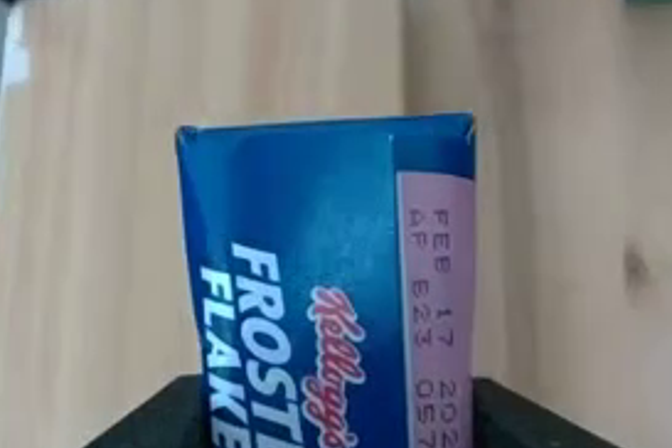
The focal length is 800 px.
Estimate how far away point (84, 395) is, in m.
0.327
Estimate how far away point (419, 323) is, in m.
0.092
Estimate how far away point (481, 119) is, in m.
0.338
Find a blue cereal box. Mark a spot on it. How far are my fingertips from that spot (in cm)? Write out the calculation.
Where the fingertips would meet: pixel (336, 410), depth ≈ 11.0 cm
Blue cereal box: pixel (331, 203), depth ≈ 9.1 cm
Ahead = object depth − fingertip depth = 9.1 − 11.0 = -1.9 cm
Right of the fingertips ≈ -0.2 cm
Down from the fingertips ≈ -2.7 cm
Total distance = √(ahead² + right² + down²) = √((-1.9)² + (-0.2)² + (-2.7)²) = 3.3 cm
